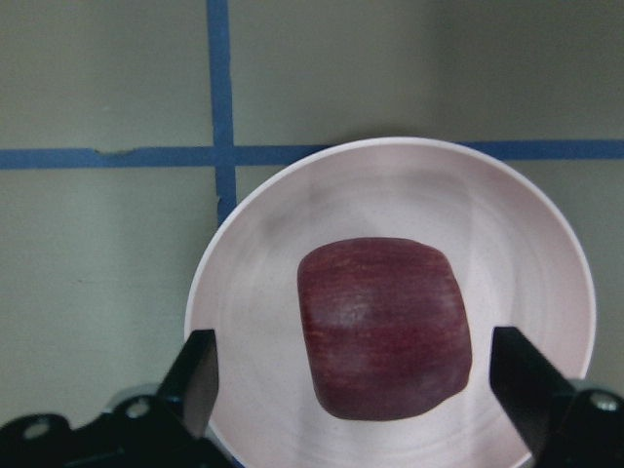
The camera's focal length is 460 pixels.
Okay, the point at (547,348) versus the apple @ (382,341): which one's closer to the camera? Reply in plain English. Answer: The apple @ (382,341).
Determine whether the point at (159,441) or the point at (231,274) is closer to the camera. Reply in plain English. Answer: The point at (159,441) is closer.
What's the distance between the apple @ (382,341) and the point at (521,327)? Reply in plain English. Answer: Roughly 4.6 in.
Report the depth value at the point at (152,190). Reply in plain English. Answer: I'd say 9.0 in.
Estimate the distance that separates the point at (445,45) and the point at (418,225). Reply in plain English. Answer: Looks like 3.4 in.
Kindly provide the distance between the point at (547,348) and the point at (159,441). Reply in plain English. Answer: About 8.4 in, straight-line.
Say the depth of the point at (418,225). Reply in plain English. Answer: I'd say 9.1 in.
